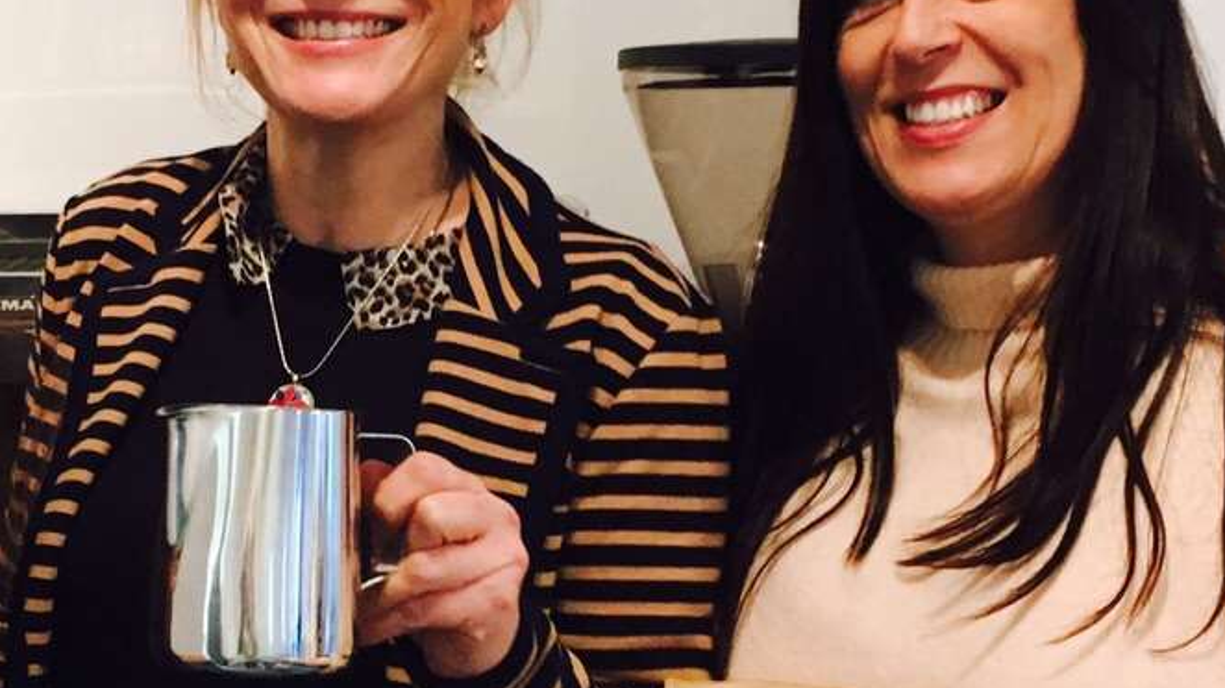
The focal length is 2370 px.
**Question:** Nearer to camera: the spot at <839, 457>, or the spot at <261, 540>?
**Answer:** The spot at <261, 540> is closer to the camera.

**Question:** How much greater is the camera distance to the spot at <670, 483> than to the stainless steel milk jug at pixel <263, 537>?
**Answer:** About 0.25 metres.

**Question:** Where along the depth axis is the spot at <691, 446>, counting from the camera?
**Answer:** 1.45 metres from the camera.

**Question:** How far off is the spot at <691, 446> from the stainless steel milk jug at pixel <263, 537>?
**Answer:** ~0.36 metres

